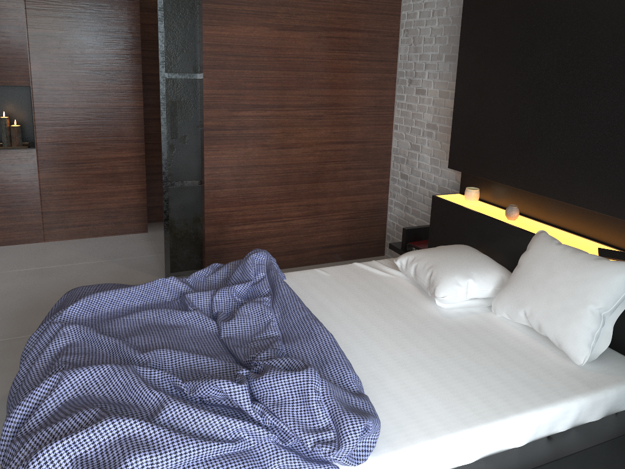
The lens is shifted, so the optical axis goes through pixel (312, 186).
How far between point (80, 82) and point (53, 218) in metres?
1.16

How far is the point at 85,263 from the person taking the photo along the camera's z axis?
412cm

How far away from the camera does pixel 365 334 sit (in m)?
2.29

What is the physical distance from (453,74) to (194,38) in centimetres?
174

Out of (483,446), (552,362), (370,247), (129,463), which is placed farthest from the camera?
(370,247)

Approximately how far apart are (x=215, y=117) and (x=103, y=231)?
1801mm

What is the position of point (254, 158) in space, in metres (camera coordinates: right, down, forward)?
(-0.41, -0.20, 3.86)

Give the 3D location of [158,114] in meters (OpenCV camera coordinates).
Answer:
(-1.43, -0.66, 4.99)

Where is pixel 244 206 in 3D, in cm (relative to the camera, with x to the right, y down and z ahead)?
(-49, 14, 390)

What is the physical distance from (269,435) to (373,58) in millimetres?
3117

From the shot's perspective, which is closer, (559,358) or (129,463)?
(129,463)

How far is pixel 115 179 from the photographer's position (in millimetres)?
4678

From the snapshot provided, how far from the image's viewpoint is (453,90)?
3586mm

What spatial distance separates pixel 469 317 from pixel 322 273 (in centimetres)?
82

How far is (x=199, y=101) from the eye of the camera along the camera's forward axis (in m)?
3.70

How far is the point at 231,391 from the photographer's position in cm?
155

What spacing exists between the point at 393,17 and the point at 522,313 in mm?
2532

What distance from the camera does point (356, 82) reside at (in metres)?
4.05

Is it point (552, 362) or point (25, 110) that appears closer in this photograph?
point (552, 362)

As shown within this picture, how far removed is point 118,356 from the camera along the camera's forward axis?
1846mm

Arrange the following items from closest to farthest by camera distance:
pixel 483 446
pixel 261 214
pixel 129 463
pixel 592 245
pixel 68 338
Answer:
pixel 129 463
pixel 483 446
pixel 68 338
pixel 592 245
pixel 261 214

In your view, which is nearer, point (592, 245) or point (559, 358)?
point (559, 358)

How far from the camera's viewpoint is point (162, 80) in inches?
141
